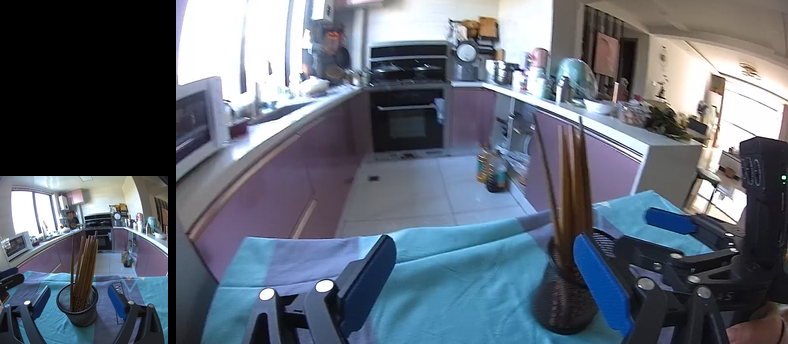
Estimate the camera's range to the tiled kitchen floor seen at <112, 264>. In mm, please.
around 1760 mm
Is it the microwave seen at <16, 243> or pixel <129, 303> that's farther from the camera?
the microwave seen at <16, 243>
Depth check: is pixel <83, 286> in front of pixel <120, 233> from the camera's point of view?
yes
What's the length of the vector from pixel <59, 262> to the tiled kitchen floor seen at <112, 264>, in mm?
around 1163 mm
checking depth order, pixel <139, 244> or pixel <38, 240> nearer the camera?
pixel <139, 244>
